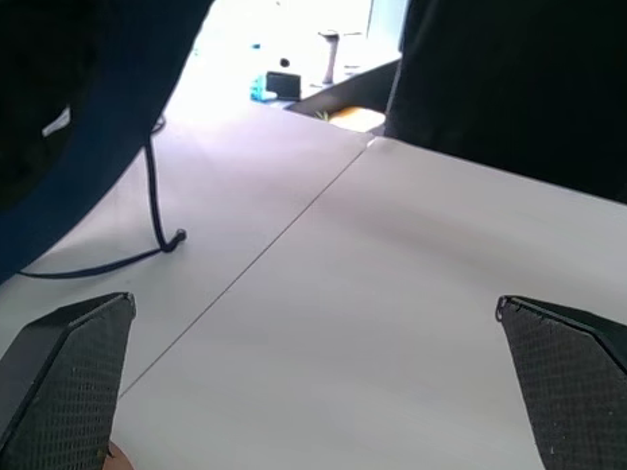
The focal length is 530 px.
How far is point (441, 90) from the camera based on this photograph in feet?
2.882

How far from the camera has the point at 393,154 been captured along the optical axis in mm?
768

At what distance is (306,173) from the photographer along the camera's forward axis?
676 mm

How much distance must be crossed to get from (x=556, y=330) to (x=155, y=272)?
420mm

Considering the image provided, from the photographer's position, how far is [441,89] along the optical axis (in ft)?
2.883

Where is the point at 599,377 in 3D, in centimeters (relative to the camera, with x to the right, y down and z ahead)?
(3.9, 2.0, 7.5)

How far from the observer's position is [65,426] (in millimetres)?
67

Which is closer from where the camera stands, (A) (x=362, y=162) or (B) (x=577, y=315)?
(B) (x=577, y=315)

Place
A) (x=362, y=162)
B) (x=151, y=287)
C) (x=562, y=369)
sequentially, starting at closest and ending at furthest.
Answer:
(x=562, y=369), (x=151, y=287), (x=362, y=162)

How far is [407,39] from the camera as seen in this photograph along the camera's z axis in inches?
35.58

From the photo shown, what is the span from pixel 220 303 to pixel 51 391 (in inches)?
15.14

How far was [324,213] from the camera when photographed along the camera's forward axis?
58.7 centimetres

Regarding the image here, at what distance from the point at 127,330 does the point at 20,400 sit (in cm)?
3.7

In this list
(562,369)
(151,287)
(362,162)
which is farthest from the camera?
(362,162)

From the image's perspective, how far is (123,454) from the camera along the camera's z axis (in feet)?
1.030

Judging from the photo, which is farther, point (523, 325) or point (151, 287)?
point (151, 287)

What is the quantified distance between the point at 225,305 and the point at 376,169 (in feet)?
1.142

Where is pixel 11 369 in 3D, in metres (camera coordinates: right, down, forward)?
(-0.039, 0.017, 0.064)

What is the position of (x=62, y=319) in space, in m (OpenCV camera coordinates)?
(-0.038, 0.013, 0.077)

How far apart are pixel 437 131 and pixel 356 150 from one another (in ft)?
0.631

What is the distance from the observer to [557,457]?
0.085m

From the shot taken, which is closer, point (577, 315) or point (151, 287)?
point (577, 315)

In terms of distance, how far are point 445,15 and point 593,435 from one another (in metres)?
0.873
